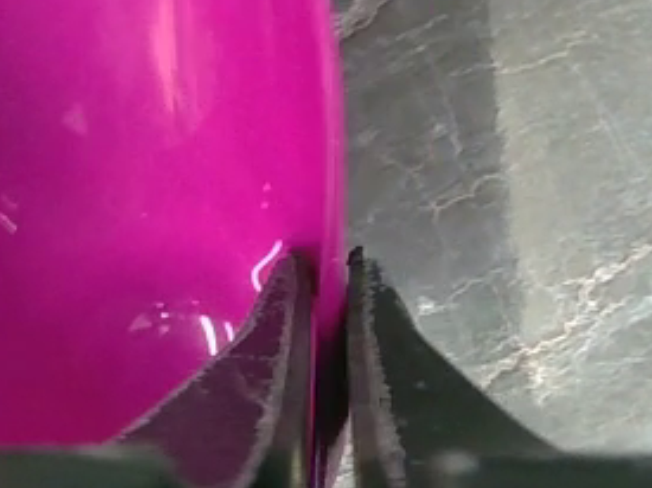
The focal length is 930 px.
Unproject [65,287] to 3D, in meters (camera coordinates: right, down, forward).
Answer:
(-0.042, 0.007, 0.151)

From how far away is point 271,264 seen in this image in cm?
15.2

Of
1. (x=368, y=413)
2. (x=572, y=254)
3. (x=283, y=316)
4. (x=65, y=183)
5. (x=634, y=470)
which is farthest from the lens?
(x=572, y=254)

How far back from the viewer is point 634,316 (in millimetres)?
177

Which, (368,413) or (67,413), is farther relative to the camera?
(67,413)

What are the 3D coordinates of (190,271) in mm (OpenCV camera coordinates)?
(-22, 4, 155)

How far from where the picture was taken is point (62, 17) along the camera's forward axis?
0.131m

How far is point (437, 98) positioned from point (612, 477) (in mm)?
133

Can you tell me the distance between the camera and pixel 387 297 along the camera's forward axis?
127 mm

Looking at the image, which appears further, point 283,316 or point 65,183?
point 65,183

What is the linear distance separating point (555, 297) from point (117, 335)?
80 millimetres

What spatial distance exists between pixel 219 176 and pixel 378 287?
33 mm

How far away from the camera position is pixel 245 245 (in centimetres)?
15.1

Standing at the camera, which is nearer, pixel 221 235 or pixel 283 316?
pixel 283 316

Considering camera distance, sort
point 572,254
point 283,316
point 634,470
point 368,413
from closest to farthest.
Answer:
point 634,470, point 368,413, point 283,316, point 572,254

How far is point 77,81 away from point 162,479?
10.7cm

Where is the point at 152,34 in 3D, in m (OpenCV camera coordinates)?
(-0.025, -0.031, 0.134)

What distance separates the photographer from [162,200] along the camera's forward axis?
0.150 meters

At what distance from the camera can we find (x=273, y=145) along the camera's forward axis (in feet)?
0.454

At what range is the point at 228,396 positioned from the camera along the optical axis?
0.307 feet

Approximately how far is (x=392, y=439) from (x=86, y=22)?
0.081m

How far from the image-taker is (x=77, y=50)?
13.4 centimetres

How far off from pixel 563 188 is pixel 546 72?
0.071ft
